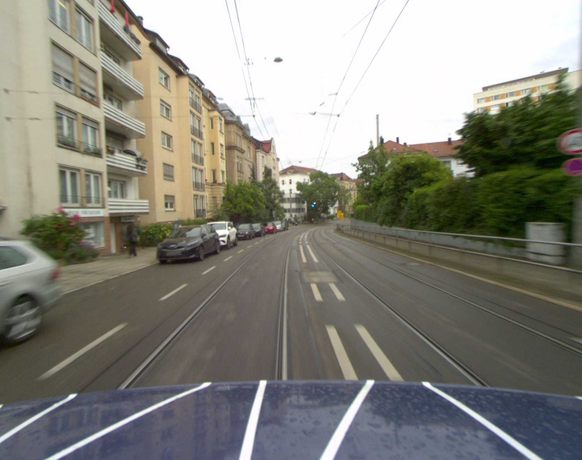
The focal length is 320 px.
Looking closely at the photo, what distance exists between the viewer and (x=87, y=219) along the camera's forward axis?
15009mm

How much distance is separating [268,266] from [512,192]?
8034 mm

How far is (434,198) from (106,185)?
57.0 ft

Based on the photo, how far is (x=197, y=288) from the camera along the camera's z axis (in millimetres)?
7867

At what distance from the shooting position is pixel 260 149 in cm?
6767

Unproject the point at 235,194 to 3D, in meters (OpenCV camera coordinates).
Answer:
(-7.45, -4.67, 40.38)

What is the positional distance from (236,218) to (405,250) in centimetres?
3550

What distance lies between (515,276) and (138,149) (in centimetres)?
2622

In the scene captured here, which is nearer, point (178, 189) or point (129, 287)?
point (129, 287)

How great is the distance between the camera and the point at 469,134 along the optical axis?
1177cm

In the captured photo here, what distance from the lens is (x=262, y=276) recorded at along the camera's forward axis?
29.3 feet

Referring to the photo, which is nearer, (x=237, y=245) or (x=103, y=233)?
(x=103, y=233)

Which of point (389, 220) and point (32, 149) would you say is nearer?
point (32, 149)

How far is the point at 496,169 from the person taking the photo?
11549 millimetres

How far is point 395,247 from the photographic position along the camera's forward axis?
620 inches

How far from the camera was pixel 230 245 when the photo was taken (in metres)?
17.7

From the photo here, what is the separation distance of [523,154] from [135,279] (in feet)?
43.6

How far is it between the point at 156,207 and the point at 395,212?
1896cm

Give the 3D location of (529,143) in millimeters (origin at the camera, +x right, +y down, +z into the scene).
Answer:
(7955, -2952, 11443)

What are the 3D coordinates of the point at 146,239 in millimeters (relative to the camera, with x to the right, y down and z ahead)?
(-9726, 636, 20287)

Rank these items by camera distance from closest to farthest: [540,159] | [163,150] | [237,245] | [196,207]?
1. [540,159]
2. [237,245]
3. [163,150]
4. [196,207]

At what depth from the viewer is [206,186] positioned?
114 feet

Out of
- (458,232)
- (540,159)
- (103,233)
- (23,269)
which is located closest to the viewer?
(23,269)
